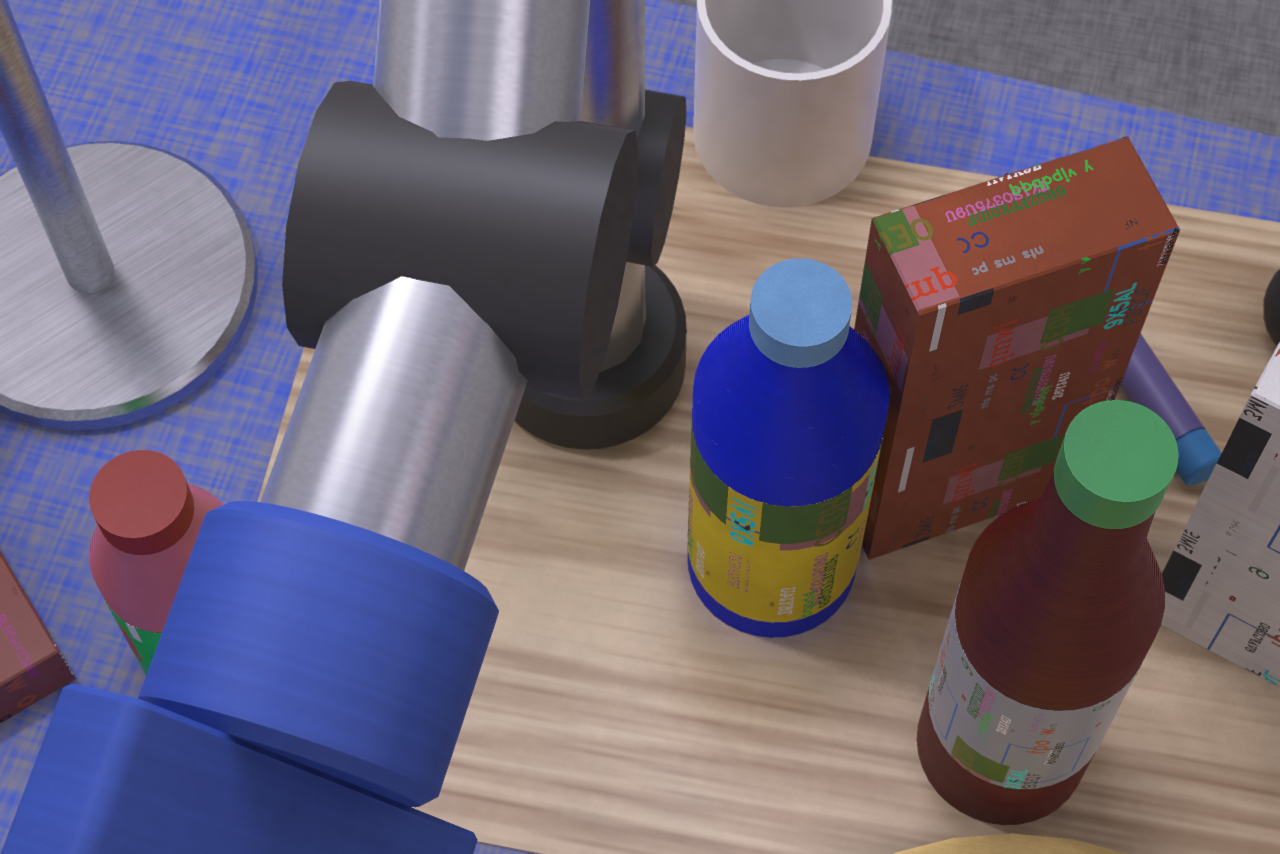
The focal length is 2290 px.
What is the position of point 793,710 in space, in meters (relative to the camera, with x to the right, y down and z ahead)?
(0.055, 0.101, 0.814)

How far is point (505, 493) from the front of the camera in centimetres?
85.4

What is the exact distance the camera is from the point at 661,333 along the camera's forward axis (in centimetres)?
84.5

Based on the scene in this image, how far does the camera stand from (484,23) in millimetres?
457

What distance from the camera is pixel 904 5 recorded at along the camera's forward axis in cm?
178.6

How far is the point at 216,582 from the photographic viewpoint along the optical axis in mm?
435

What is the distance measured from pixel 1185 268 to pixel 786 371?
27.4cm

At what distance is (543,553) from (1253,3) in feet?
3.730

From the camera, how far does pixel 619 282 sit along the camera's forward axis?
1.637ft

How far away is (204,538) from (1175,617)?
465 millimetres

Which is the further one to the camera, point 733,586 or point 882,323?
point 733,586

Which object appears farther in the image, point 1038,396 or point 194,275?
point 194,275

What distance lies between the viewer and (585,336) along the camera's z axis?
0.460 meters

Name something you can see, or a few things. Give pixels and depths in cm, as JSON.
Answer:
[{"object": "box", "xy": [1003, 331], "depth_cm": 71.1}]

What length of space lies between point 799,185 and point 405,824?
1.588 feet

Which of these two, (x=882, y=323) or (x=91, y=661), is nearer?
(x=882, y=323)

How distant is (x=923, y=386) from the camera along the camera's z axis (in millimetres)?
725

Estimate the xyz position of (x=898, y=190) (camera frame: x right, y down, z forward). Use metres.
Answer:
(0.103, -0.094, 0.914)
